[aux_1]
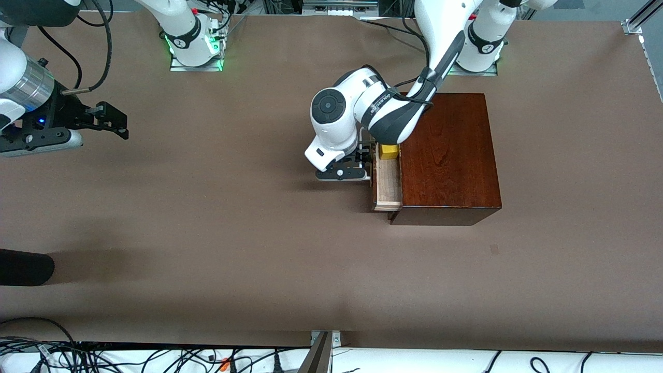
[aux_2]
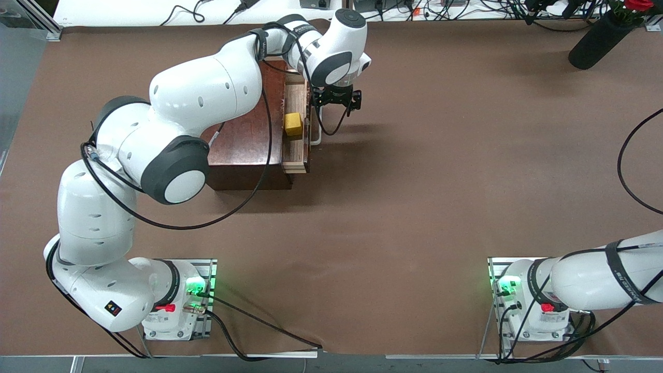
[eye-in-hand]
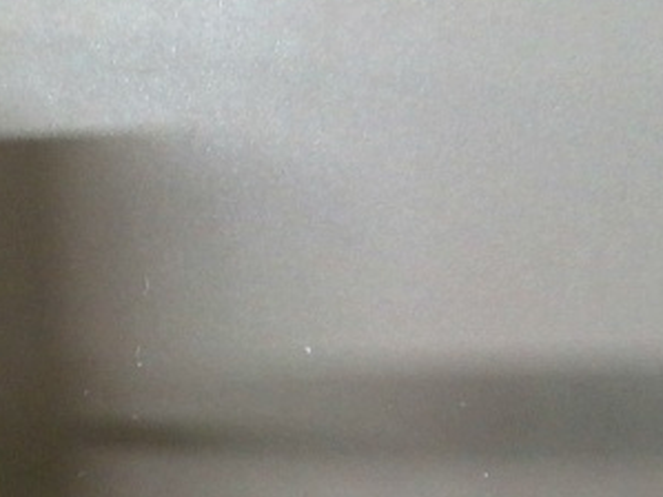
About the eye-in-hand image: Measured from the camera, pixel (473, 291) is 275 millimetres away.
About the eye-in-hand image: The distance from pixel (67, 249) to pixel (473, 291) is 132 millimetres.
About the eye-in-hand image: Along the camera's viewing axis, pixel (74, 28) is 276 millimetres out.
